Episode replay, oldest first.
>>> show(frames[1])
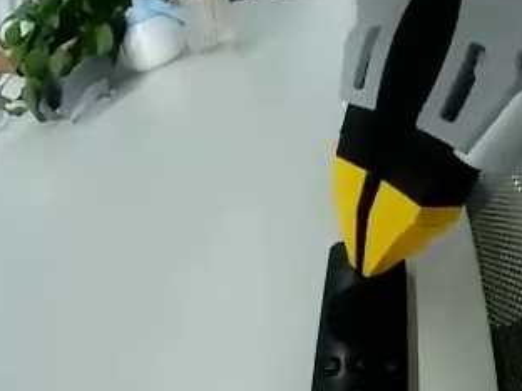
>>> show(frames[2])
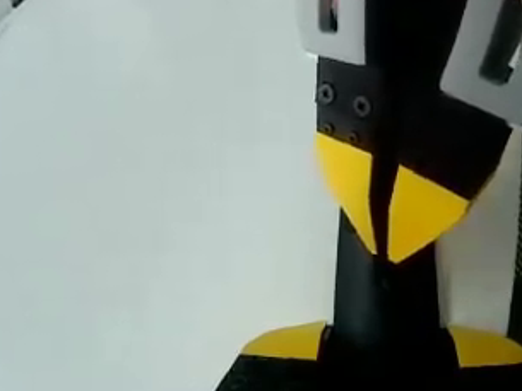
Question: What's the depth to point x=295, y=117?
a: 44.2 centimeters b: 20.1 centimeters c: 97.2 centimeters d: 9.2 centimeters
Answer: b

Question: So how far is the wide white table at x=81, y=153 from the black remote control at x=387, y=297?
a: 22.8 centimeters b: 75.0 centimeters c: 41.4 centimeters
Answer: a

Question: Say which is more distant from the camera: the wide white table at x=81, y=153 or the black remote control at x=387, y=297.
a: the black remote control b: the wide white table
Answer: b

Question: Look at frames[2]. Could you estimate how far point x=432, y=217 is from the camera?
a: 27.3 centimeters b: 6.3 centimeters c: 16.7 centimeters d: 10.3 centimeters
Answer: d

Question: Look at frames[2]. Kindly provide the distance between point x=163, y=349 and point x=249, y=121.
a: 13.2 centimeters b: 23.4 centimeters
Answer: a

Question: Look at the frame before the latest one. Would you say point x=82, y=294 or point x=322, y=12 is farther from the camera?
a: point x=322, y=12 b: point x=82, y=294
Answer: a

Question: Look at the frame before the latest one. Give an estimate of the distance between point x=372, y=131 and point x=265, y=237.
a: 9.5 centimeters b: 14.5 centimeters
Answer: a

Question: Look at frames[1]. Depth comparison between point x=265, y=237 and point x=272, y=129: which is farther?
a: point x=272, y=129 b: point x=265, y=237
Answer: a

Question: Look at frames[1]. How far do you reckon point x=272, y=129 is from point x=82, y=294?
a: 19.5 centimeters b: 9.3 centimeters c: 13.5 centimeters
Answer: a

